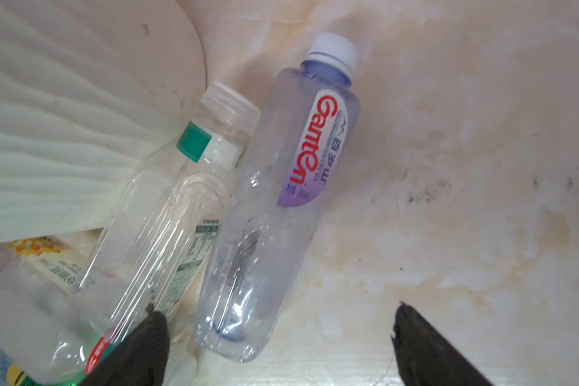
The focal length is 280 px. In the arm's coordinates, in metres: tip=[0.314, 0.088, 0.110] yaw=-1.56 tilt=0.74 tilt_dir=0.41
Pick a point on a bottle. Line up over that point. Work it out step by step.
Bottle: pixel (307, 123)
Going straight down, the gripper lands at: (333, 279)
Error right in the picture ≈ -0.003 m
Error up in the picture ≈ 0.083 m
Picture right, in the arm's axes = (cos(yaw), sin(yaw)) = (cos(-1.56), sin(-1.56)) = (0.011, -1.000)
Picture up, in the arm's axes = (-sin(yaw), cos(yaw)) = (1.000, 0.011)
Move = error right * picture right + error up * picture up = -0.003 * (0.011, -1.000) + 0.083 * (1.000, 0.011) = (0.083, 0.004) m
New position = tip + move = (0.314, 0.088) + (0.083, 0.004) = (0.397, 0.092) m
Distance to move = sqrt(0.083^2 + 0.004^2) = 0.083 m
Lined up already (within 0.02 m)? 0.083 >= 0.02, so no
